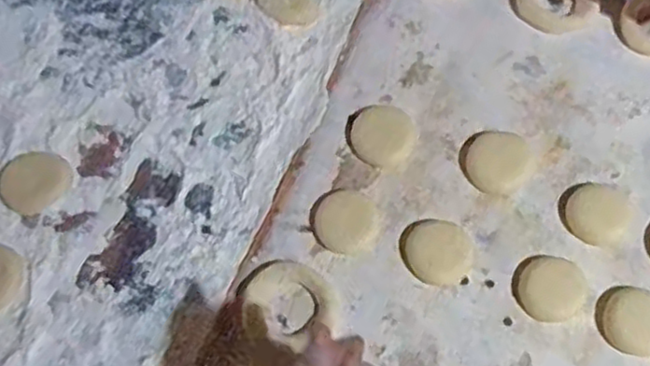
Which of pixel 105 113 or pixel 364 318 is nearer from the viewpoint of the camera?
pixel 364 318

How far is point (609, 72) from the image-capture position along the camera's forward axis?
0.623 meters

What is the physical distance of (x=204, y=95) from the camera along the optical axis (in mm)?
645

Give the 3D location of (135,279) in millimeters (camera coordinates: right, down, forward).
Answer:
(-159, 84, 580)

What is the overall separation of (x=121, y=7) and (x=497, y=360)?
1.595 feet

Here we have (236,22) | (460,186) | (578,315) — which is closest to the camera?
(578,315)

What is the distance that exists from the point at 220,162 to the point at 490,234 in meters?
0.249

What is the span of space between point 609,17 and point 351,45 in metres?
0.249

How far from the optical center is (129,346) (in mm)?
557

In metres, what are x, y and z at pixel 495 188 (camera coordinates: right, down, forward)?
(0.151, 0.005, 0.583)

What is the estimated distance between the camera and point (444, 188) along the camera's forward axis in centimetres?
58.8

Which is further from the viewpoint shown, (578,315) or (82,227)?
(82,227)

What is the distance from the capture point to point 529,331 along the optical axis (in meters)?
0.531

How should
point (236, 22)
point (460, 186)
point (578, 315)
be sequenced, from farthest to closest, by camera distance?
point (236, 22), point (460, 186), point (578, 315)

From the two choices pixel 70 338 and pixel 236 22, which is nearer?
pixel 70 338

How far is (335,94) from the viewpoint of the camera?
633 millimetres

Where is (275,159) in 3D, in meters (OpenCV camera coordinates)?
(-0.043, -0.020, 0.614)

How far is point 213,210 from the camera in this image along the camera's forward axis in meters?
0.600

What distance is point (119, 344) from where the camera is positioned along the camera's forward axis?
55.9 cm

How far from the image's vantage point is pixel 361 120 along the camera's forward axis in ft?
2.028

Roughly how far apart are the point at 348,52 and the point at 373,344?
0.280 meters

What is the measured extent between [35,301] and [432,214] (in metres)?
0.343

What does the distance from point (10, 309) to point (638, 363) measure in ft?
1.698
